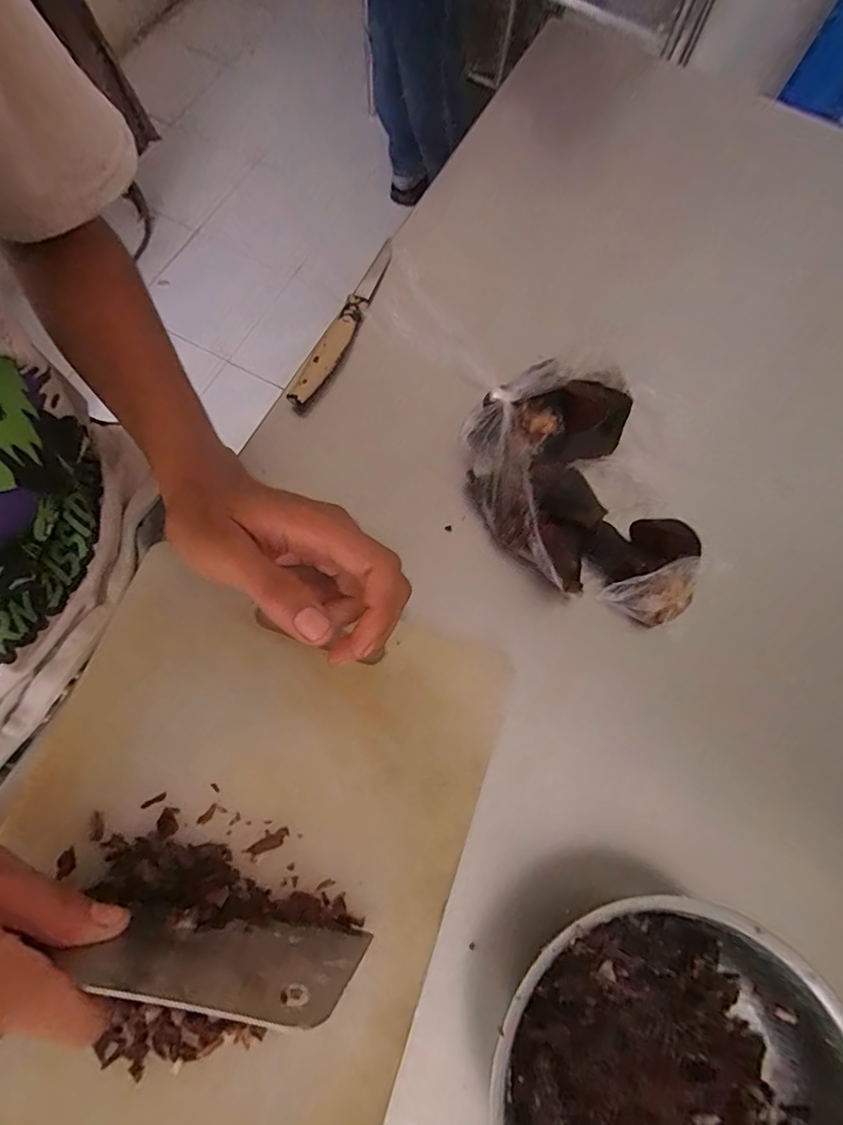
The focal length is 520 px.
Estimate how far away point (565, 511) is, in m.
0.284
